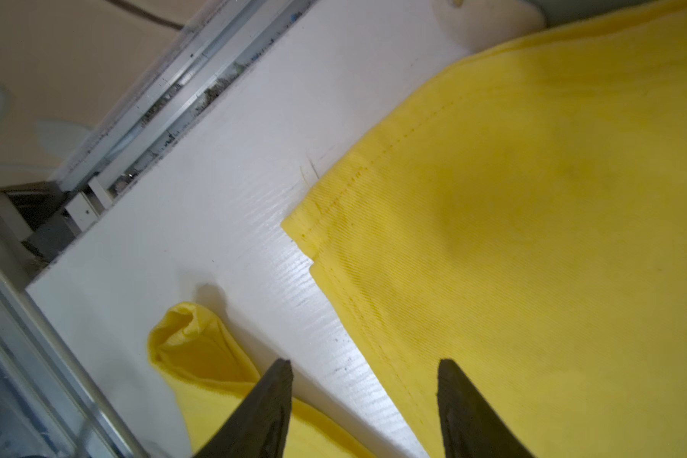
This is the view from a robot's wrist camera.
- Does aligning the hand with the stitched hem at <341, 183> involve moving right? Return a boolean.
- False
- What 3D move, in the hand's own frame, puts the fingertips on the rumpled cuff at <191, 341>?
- Move 10.1 cm left, 3.3 cm down and 4.2 cm forward.
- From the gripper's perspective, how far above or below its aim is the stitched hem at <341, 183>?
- Offset is 4.9 cm up.
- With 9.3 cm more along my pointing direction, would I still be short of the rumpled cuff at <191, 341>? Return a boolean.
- False
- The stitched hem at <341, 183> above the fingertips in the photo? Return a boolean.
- True.
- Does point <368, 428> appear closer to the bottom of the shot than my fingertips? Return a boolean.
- True.
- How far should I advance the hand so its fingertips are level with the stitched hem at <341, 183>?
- That'd be 6.2 cm.
